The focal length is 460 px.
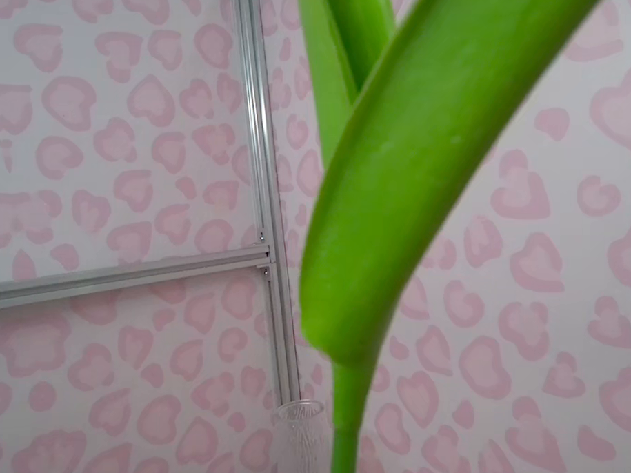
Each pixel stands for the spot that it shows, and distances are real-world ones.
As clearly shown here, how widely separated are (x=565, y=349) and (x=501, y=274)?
3.97 inches

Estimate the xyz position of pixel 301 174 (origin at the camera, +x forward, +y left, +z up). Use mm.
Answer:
(798, 21, 98)

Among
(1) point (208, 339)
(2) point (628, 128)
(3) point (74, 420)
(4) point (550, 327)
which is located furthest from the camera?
(1) point (208, 339)

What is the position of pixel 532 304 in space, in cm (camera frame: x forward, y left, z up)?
(50.4, -24.3, -7.2)

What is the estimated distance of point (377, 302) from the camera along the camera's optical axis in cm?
7.4

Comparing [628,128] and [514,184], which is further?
[514,184]

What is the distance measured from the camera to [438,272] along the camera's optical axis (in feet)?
1.961

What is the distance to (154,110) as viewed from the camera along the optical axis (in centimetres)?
75.2

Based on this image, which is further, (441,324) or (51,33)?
(51,33)

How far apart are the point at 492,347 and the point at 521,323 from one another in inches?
1.93

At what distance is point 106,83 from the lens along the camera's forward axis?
2.330 feet

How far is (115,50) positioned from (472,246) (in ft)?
1.921

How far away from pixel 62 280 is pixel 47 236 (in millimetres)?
69

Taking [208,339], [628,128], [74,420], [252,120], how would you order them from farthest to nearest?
1. [252,120]
2. [208,339]
3. [74,420]
4. [628,128]

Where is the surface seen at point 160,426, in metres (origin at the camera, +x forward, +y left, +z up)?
(0.732, 0.242, -0.281)

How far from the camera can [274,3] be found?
81.1 cm

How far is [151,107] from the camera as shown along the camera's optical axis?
749 millimetres

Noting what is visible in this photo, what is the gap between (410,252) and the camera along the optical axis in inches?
2.77

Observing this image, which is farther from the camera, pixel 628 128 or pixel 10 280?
pixel 10 280

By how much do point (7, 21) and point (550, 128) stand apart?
0.690 m

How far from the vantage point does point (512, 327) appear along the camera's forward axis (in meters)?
0.524

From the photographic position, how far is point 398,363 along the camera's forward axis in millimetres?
663

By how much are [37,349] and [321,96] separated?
68.8 cm
